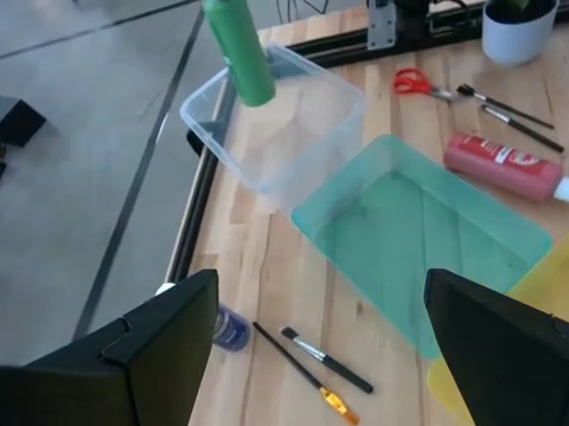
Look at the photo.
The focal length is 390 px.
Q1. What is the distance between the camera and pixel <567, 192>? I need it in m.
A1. 0.445 m

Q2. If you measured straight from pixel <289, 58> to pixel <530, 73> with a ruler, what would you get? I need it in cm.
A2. 37.2 cm

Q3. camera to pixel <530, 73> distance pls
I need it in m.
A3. 0.584 m

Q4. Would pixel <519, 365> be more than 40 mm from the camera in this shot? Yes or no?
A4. yes

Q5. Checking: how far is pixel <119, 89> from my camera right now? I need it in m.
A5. 2.784 m

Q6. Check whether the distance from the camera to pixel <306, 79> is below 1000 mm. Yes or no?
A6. yes

